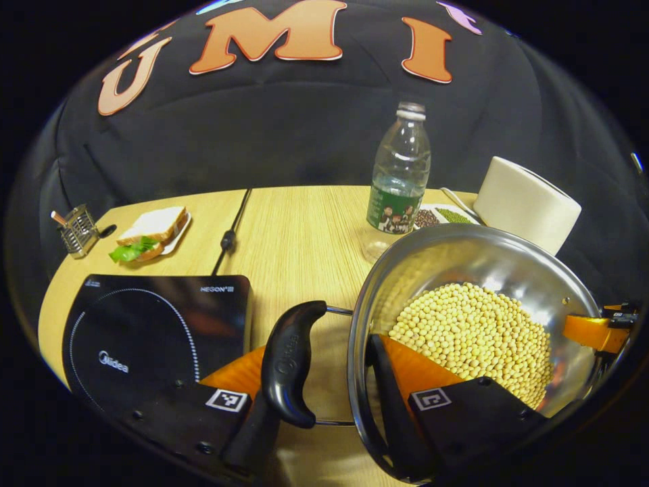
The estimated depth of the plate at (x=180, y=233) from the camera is 0.307 metres.
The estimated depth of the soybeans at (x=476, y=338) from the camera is 0.152 metres.
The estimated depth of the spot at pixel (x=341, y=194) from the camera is 0.449 metres.
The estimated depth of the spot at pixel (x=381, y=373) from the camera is 0.088 metres.
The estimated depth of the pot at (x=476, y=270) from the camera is 0.200 metres.
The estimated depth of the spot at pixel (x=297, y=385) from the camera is 0.078 metres.
